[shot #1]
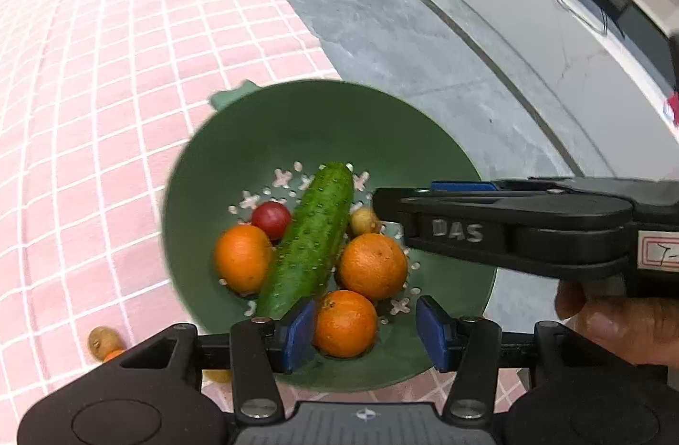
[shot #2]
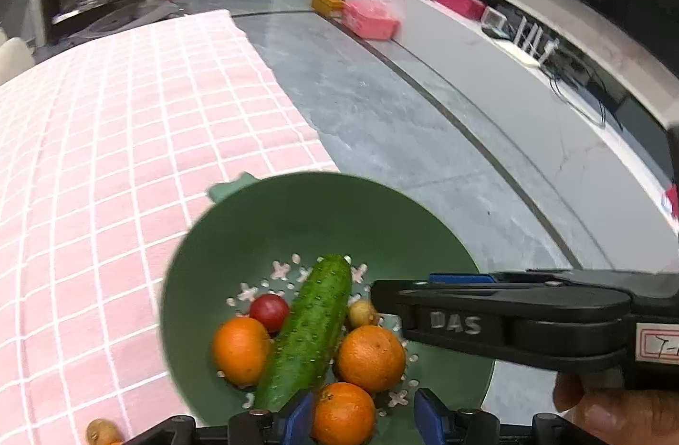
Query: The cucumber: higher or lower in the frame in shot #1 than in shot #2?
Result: higher
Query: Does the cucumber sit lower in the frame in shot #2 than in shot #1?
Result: yes
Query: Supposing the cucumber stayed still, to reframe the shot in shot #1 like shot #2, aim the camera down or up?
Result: up
